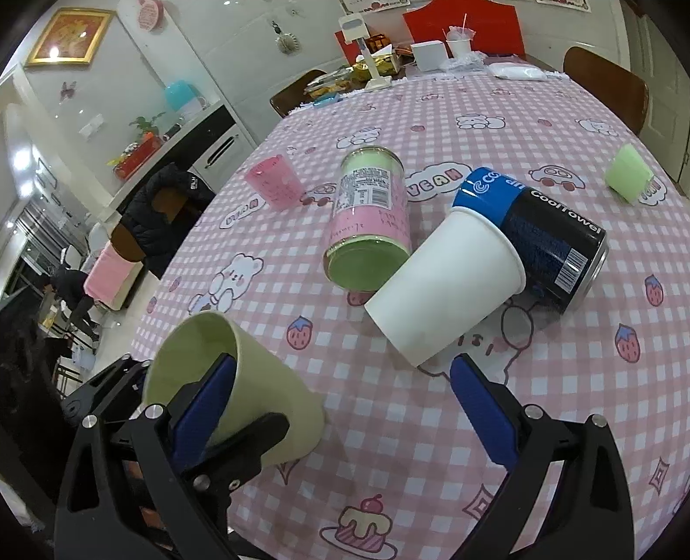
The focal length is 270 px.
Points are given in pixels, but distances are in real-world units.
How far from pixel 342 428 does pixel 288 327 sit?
10.6cm

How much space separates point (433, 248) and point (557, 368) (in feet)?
0.397

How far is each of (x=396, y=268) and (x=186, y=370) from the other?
0.158 meters

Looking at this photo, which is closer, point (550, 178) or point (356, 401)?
point (356, 401)

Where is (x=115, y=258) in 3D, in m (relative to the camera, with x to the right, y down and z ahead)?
(-2.338, -0.218, 2.001)

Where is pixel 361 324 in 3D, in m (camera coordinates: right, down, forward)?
(0.013, 0.035, 0.214)

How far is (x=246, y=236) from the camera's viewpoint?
363 mm

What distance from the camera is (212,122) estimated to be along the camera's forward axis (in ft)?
3.771

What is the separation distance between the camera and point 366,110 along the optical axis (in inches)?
19.23

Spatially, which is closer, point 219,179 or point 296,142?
point 296,142

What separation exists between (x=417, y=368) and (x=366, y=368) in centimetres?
3.8

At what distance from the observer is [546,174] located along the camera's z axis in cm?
22.1

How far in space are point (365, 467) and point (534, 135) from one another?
42.7 centimetres

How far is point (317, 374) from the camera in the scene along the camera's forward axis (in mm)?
202

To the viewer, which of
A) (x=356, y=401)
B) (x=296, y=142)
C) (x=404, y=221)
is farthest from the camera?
(x=296, y=142)

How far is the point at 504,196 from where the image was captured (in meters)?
0.148

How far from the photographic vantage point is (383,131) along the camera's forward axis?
39.8cm

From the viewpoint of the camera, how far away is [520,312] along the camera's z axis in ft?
0.541

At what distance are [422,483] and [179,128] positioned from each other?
1.641 metres

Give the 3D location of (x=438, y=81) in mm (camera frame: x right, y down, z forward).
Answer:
(223, -472, 485)

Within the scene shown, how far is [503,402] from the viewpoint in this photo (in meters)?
0.072

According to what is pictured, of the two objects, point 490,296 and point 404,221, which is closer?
point 490,296

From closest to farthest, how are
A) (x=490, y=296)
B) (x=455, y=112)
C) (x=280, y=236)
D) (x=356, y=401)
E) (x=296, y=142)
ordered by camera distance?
1. (x=490, y=296)
2. (x=356, y=401)
3. (x=280, y=236)
4. (x=455, y=112)
5. (x=296, y=142)
